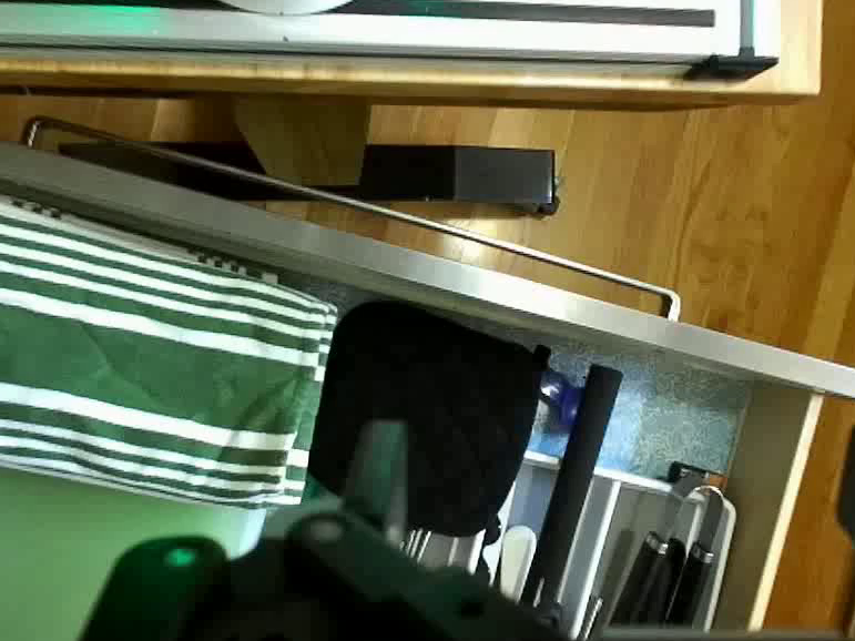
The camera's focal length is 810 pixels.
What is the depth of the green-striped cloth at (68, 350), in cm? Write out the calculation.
Real span ≈ 17.3 cm
Opposite edges: (45, 471), (94, 223)
Apparent span = sqrt((94 - 45)^2 + (471 - 223)^2) = 253 px
Distance = focal length * real span / apparent span = 810 * 17.3 / 253 = 55.4 cm
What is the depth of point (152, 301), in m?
0.57
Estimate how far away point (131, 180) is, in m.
0.53
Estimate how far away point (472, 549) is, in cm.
70.6
